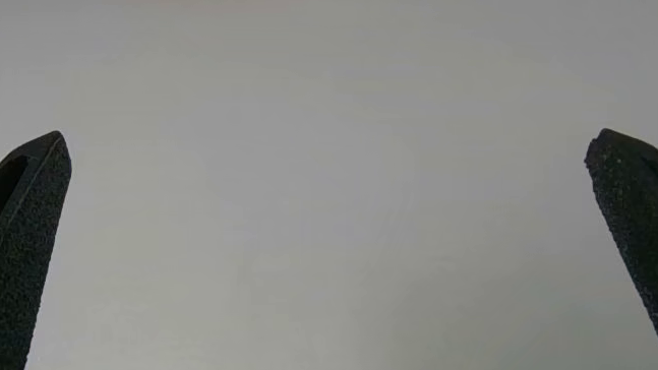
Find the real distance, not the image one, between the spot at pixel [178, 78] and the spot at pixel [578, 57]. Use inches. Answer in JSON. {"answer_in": 8.4}
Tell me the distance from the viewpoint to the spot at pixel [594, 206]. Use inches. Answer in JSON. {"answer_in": 10.8}
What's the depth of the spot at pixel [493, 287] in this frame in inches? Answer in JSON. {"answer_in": 10.0}
